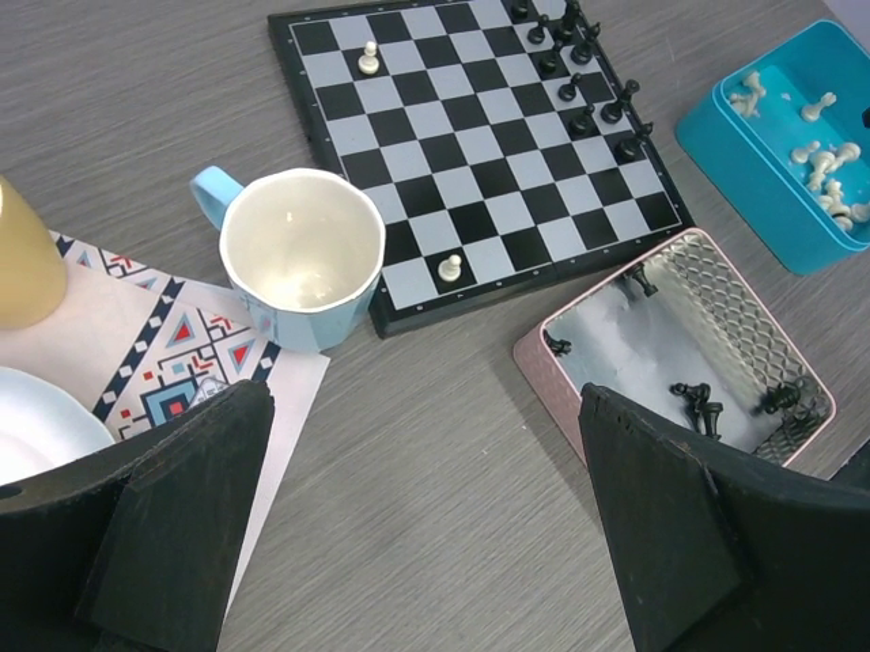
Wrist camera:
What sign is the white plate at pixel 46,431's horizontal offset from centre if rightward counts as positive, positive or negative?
Negative
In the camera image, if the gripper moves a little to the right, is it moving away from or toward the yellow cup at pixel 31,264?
Away from
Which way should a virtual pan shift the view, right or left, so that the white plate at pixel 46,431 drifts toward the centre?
Left
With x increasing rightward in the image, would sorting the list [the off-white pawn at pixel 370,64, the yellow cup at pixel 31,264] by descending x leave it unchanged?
Yes
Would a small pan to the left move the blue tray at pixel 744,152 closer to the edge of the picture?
Yes
